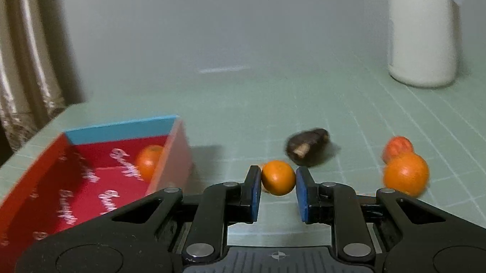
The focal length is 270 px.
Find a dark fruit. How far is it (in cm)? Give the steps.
Location: (306, 147)
Edge pixels: (286, 153), (328, 144)
Size in the image = √((328 − 286)² + (153 − 144)²) = 43 px
Real size ≈ 4.1 cm
Depth = focal length × real size / size in the image = 270 × 4.1 / 43 = 25.7 cm
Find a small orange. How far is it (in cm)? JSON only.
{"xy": [399, 144], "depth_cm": 23.9}
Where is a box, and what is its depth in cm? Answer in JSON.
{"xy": [85, 175], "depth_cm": 26.2}
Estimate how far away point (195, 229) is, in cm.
6.9
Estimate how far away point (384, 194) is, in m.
0.090
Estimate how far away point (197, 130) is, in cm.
35.4
